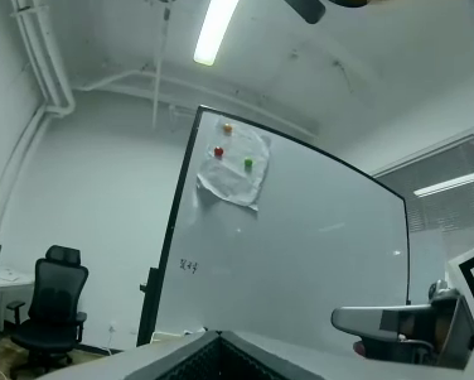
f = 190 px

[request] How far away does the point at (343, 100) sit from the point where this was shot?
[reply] Approximately 2.62 meters.
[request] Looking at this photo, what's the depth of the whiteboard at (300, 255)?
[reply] It's roughly 0.58 meters from the lens.
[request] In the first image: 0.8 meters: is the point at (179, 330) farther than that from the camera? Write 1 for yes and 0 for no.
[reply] 0
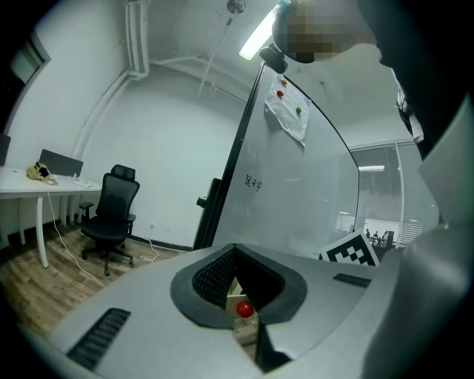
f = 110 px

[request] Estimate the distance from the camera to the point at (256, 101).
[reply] It's about 0.29 meters away.
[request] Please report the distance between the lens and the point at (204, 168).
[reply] It's roughly 1.91 meters from the lens.
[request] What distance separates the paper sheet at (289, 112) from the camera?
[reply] 0.34 meters from the camera.
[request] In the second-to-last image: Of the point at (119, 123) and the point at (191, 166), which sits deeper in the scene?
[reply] It's the point at (119, 123).
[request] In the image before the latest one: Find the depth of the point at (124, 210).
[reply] Close to 1.98 meters.
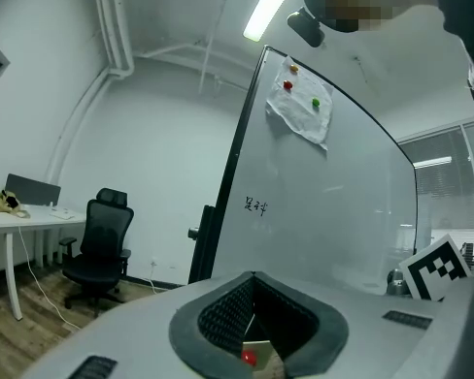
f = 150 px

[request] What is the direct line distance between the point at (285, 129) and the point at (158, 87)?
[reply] Just about 2.56 meters.
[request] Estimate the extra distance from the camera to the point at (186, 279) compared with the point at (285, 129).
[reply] By about 1.42 meters.
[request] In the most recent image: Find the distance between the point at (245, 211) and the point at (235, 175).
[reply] About 0.08 meters.
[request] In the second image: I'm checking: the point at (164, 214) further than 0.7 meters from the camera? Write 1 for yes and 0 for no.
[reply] 1
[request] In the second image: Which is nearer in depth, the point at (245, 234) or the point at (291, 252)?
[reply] The closer one is the point at (245, 234).
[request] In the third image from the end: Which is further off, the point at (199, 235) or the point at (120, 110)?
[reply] Farther: the point at (120, 110)
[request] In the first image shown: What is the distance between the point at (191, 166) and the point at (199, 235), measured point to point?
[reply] About 0.21 meters apart.
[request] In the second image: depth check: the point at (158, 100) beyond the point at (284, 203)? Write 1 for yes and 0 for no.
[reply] 1
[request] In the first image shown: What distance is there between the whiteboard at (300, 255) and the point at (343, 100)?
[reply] I get 2.89 meters.
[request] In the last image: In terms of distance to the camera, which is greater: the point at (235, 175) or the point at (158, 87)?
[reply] Looks like the point at (158, 87).
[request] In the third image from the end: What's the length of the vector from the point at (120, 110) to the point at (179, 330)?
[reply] Looks like 2.93 meters.
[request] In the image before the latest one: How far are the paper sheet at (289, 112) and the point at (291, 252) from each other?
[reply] Somewhere around 0.50 meters.
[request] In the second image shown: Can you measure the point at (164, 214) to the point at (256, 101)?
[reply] 1.96 meters
